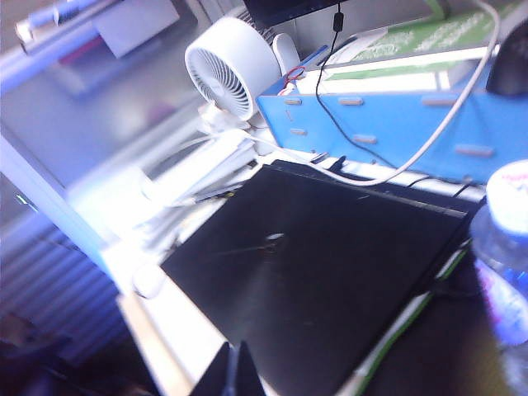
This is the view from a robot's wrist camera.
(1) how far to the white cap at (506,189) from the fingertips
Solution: about 0.137 metres
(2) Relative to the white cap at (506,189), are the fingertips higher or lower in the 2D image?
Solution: lower
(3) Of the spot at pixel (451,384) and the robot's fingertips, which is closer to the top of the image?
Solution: the robot's fingertips
